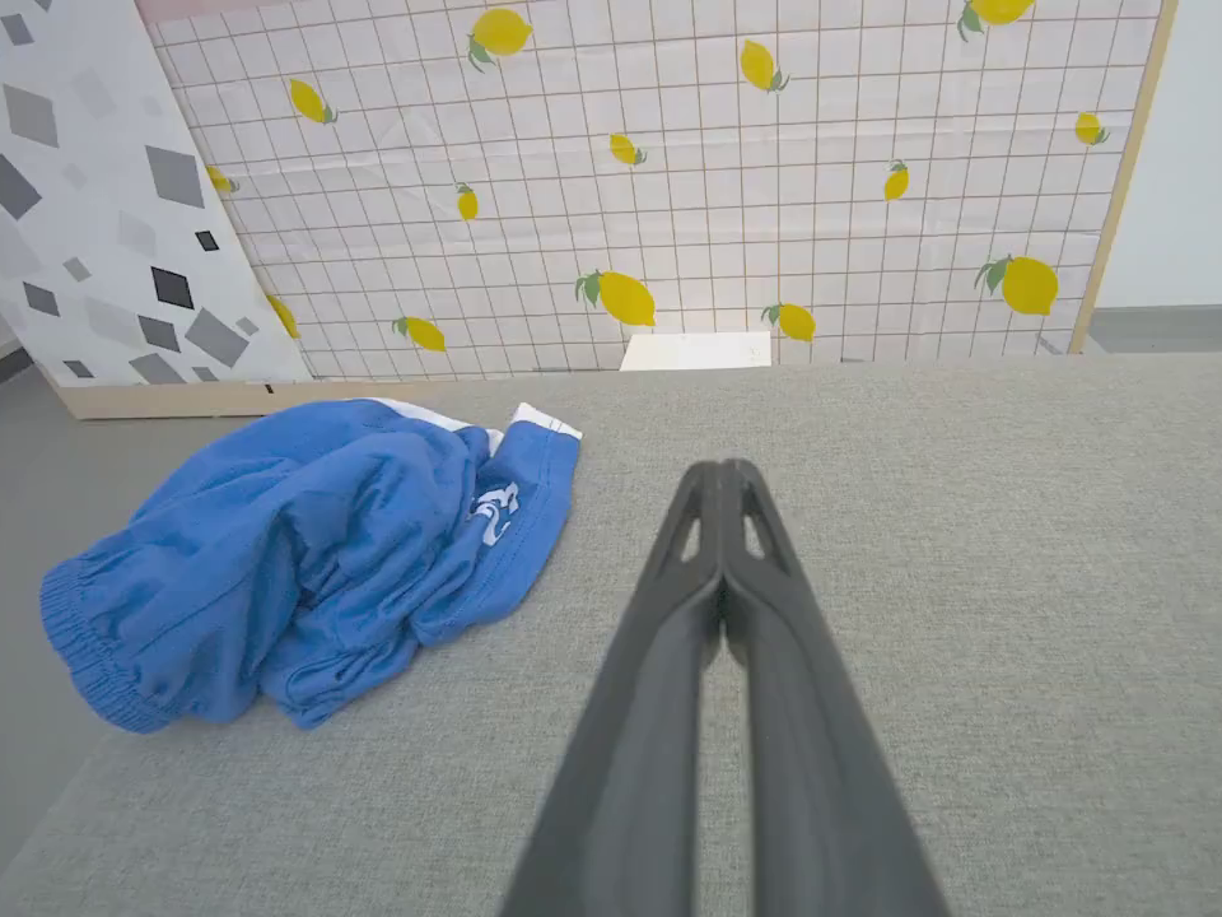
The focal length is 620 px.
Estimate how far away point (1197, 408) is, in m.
0.360
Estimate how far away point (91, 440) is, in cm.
114.2
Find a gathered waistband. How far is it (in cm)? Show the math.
Location: (94, 643)
Opposite edges: (47, 575), (146, 731)
Size in pixels = sqrt((146 - 47)**2 + (731 - 575)**2) = 185 px
True size ~ 7.1 cm
Distance = focal length * true size / size in pixels = 620 * 7.1 / 185 = 23.8 cm
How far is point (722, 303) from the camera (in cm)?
93.2
